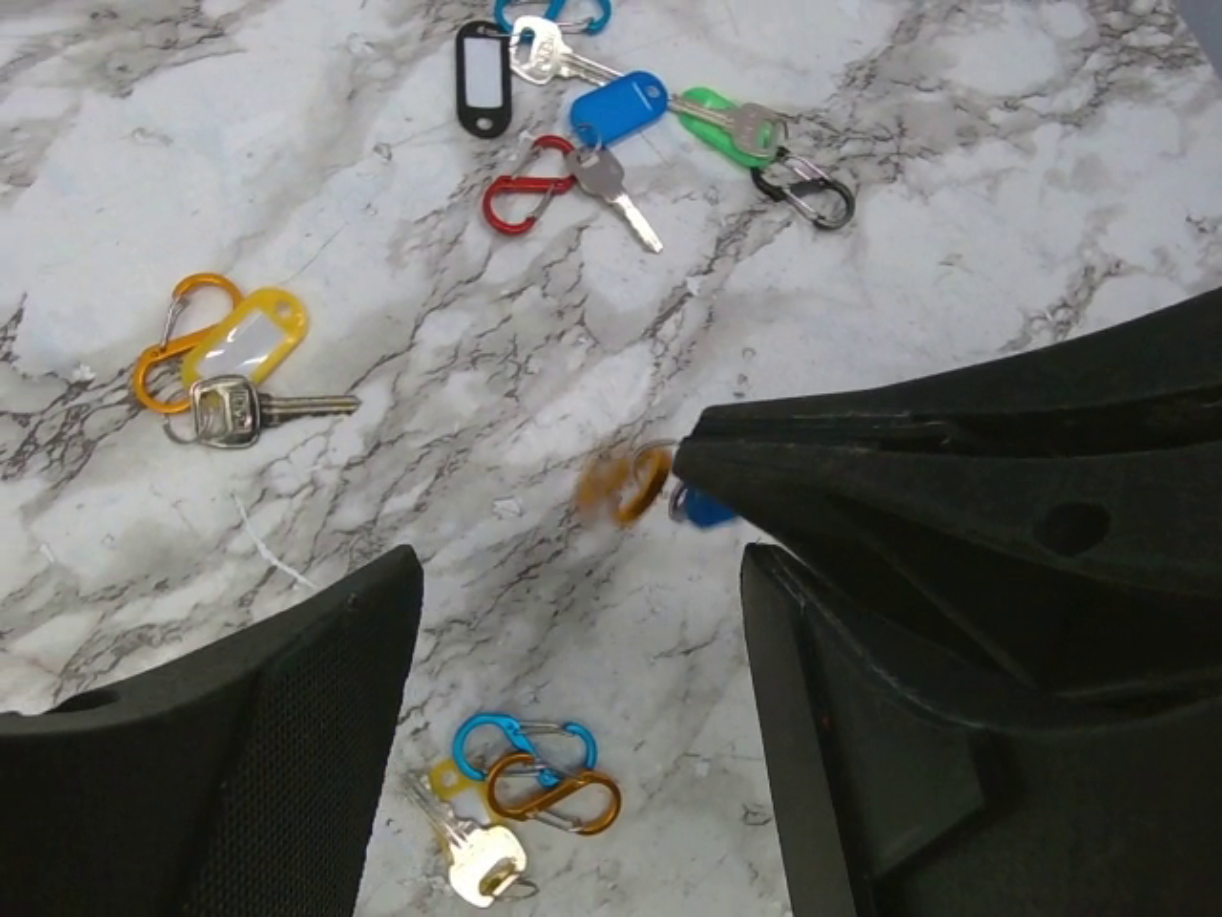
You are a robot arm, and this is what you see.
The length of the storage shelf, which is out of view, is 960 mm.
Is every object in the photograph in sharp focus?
No, the orange item near the centre of the photograph is blurred.
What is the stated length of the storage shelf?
960 mm
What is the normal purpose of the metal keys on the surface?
Opening and closing locks
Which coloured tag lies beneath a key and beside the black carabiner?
The green tag
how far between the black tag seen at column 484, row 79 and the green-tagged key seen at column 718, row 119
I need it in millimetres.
101 millimetres
